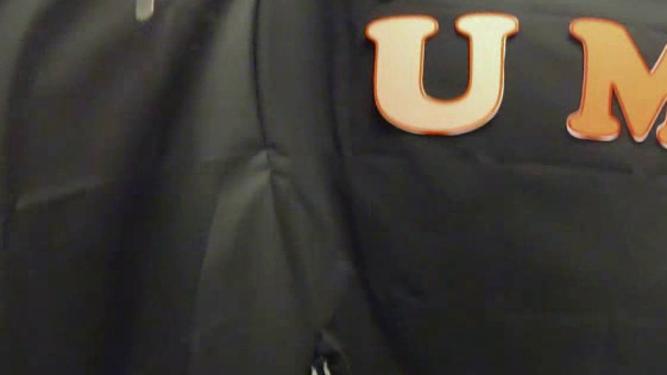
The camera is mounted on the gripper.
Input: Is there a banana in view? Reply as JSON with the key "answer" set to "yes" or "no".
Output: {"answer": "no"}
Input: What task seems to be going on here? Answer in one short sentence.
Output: The task isn't clear, as the camera is just facing dark fabric and nothing is being handled.
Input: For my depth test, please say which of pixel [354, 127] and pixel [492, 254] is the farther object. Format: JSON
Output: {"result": "pixel [354, 127]"}
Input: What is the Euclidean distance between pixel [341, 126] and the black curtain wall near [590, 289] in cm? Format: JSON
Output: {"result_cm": 70.5}
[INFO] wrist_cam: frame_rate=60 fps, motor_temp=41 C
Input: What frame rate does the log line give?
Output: 60 fps
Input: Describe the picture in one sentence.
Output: Creased black fabric fills the view, with a pale orange letter U and part of an orange letter M at the upper right.
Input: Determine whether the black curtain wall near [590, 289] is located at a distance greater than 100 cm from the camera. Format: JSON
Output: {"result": false}
